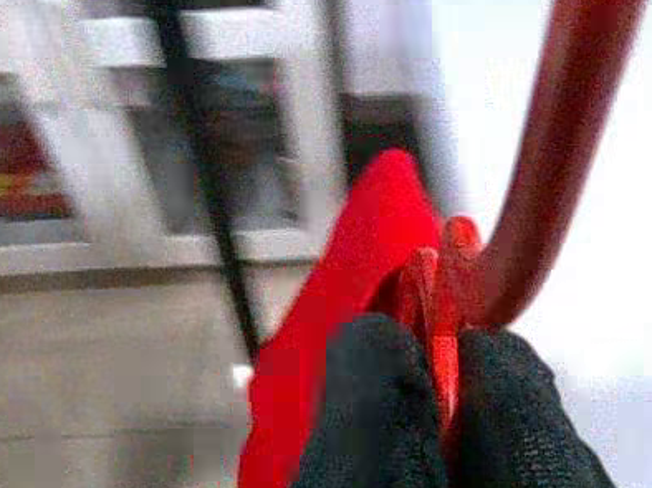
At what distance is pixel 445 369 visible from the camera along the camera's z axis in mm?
77

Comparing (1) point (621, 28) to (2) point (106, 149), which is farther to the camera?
(2) point (106, 149)

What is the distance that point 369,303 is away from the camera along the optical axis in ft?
0.458

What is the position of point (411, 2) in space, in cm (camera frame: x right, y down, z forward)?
(3.8, -10.8, 30.4)

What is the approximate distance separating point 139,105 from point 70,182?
17.8cm

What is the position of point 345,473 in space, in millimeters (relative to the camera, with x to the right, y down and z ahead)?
(2, 22, 61)

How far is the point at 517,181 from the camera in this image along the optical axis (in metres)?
0.061

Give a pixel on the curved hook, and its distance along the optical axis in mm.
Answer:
[578, 96], 56 mm

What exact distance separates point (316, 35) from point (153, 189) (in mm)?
365

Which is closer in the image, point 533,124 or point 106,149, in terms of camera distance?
point 533,124

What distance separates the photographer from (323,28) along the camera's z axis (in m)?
0.861

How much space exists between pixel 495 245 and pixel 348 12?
85.0 cm

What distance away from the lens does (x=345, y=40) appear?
88.4 cm

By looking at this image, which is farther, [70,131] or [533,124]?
[70,131]

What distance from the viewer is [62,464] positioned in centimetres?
93.6

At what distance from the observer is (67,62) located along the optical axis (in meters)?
0.905

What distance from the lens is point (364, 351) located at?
7.7cm

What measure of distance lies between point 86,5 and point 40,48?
86 mm
